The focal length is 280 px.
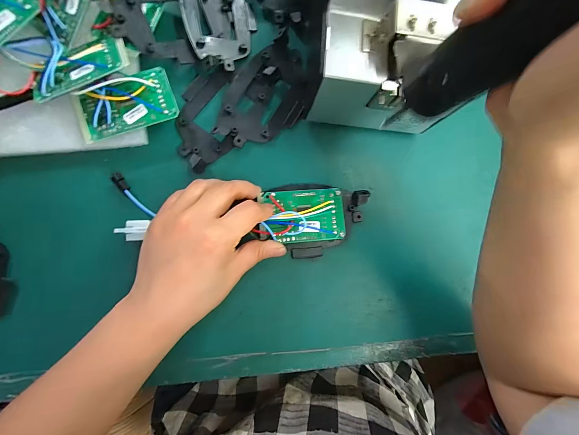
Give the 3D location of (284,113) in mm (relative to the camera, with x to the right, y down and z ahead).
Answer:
(-5, -104, 278)

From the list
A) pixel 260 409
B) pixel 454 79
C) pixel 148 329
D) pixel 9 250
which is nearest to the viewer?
pixel 454 79

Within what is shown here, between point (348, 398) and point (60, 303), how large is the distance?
0.294 metres

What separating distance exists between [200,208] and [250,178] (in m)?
0.075

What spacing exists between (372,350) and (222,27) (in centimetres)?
35.0

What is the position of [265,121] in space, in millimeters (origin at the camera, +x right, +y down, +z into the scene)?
(-23, -94, 274)

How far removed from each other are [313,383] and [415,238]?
204mm

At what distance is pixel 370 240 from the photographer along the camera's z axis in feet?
0.927

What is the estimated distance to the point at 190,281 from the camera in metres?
0.187

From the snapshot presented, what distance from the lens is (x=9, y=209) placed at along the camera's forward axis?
9.40 inches

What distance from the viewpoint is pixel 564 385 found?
0.177 m

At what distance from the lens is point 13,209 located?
0.239 m

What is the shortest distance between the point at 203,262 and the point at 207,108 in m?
0.159

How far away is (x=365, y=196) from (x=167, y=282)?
188 mm

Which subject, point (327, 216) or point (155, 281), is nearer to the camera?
point (155, 281)

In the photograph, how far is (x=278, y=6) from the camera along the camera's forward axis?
28.6 centimetres

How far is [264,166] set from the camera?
0.271 metres

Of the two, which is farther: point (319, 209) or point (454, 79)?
point (319, 209)

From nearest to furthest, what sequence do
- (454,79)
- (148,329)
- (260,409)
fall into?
1. (454,79)
2. (148,329)
3. (260,409)

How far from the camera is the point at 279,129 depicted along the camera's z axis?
0.905ft

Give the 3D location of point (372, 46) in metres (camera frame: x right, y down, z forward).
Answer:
(0.062, -0.127, 0.209)

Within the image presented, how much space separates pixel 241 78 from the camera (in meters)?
0.275

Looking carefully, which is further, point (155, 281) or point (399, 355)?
point (399, 355)
